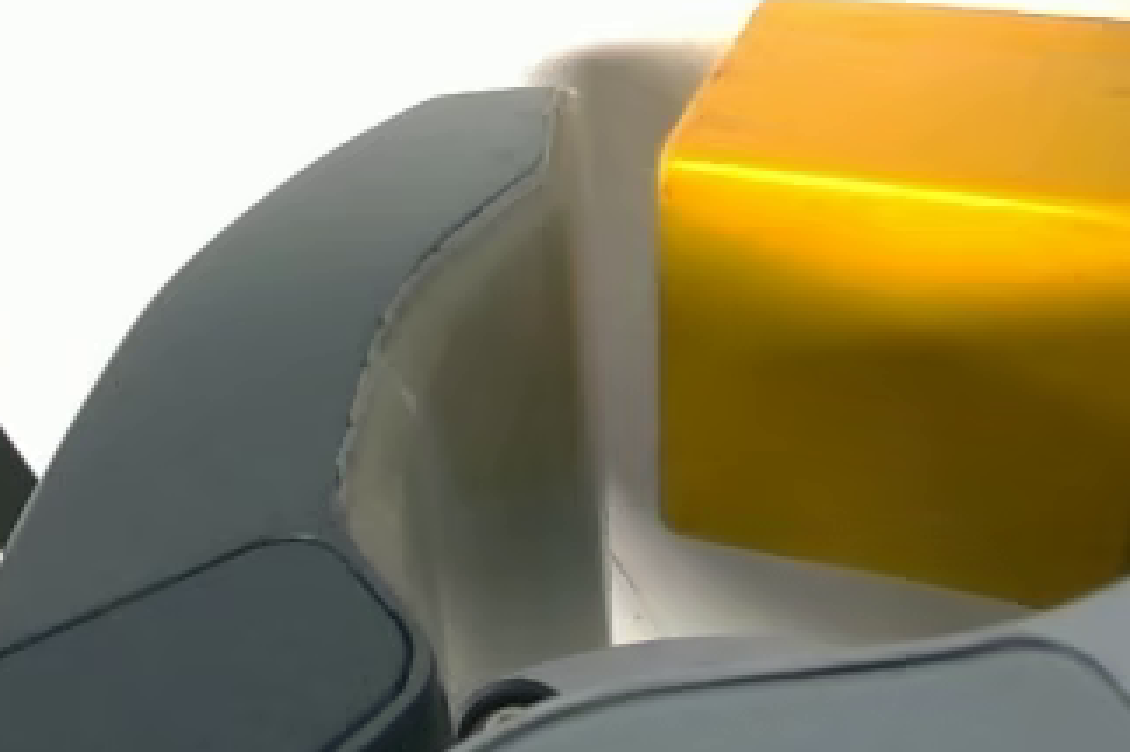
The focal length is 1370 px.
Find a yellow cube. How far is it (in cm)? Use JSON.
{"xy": [928, 281], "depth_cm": 10.1}
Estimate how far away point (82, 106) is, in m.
0.18
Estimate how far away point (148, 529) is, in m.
0.08
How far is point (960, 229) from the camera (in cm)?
9.9
